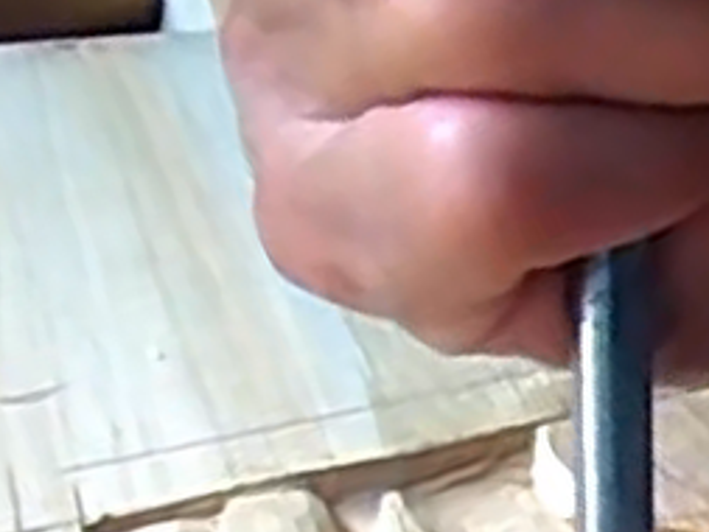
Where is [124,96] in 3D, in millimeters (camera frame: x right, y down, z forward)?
(-47, -35, 367)

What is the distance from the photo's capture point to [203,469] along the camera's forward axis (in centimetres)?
29.0

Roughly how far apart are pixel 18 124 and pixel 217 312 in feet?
0.213

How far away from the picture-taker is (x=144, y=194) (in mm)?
343

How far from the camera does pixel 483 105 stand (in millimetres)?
167

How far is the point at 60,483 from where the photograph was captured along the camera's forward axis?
28.3 cm

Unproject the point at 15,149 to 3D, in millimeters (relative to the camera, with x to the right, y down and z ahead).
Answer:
(-66, -23, 348)

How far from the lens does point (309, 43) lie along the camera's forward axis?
0.615 ft

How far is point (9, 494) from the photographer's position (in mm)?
279

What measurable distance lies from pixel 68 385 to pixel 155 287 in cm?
3.2

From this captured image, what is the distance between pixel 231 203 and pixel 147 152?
2.2 centimetres

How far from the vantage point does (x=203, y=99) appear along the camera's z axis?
1.224 ft

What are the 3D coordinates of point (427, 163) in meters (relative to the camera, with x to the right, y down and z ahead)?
(0.007, -0.010, 0.170)

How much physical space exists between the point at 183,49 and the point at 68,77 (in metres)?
0.028

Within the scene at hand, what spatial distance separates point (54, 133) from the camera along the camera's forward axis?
353 millimetres

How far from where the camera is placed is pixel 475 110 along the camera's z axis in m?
0.167

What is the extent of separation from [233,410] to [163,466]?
1.8 centimetres
